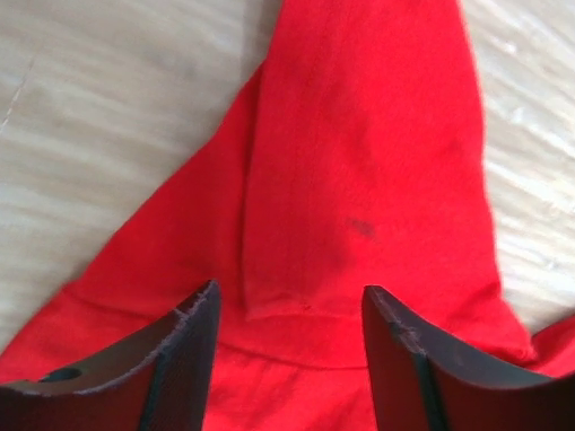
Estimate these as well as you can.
I'd like the distance from the camera to the spot at column 369, row 352. Give it in mm.
Approx. 122 mm

Of the spot at column 408, row 94 and the spot at column 175, row 311, which is a longer way from the camera?
The spot at column 408, row 94

How far is the spot at column 18, row 272 from me, looking through this camera? Give it in mm.
Approx. 132 mm

Nearer to camera: the spot at column 0, row 121, or the spot at column 328, row 187?
The spot at column 0, row 121

